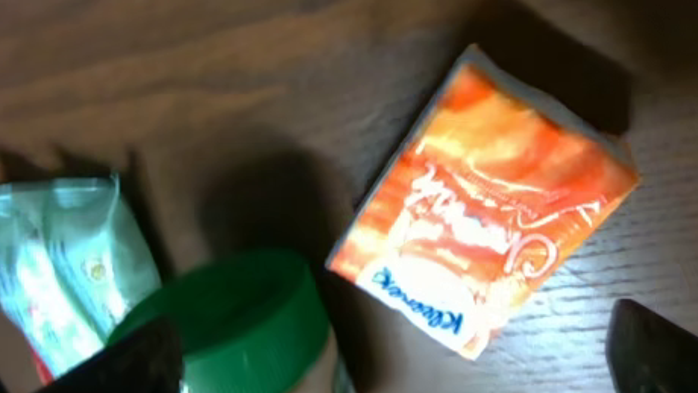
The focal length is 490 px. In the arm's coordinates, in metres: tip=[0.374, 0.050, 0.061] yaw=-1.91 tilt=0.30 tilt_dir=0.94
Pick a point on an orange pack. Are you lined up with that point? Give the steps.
Orange pack: at (487, 217)
Where the gripper would land: (428, 251)
Offset right in the image ≈ 0.015 m
Offset up in the image ≈ 0.012 m
Image right, in the arm's axes = (cos(yaw), sin(yaw)) = (cos(-1.91), sin(-1.91)) = (-0.333, -0.943)
Image up, in the arm's axes = (-sin(yaw), cos(yaw)) = (0.943, -0.333)
Move = offset right * image right + offset up * image up = 0.015 * (-0.333, -0.943) + 0.012 * (0.943, -0.333) = (0.006, -0.018) m
New position = tip + move = (0.374, 0.050) + (0.006, -0.018) = (0.380, 0.032) m
Distance to move = sqrt(0.006^2 + (-0.018)^2) = 0.019 m
Lined up (within 0.02 m)? 0.019 < 0.02, so yes
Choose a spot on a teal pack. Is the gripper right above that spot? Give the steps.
Teal pack: at (47, 264)
Where the gripper would land: (428, 251)
Offset right in the image ≈ -0.148 m
Offset up in the image ≈ -0.032 m
Image right, in the arm's axes = (cos(yaw), sin(yaw)) = (cos(-1.91), sin(-1.91)) = (-0.333, -0.943)
Image up, in the arm's axes = (-sin(yaw), cos(yaw)) = (0.943, -0.333)
Move = offset right * image right + offset up * image up = -0.148 * (-0.333, -0.943) + (-0.032) * (0.943, -0.333) = (0.019, 0.150) m
New position = tip + move = (0.374, 0.050) + (0.019, 0.150) = (0.393, 0.200) m
Distance to move = sqrt(0.019^2 + 0.150^2) = 0.151 m
Lined up (within 0.02 m)? 0.151 >= 0.02, so no
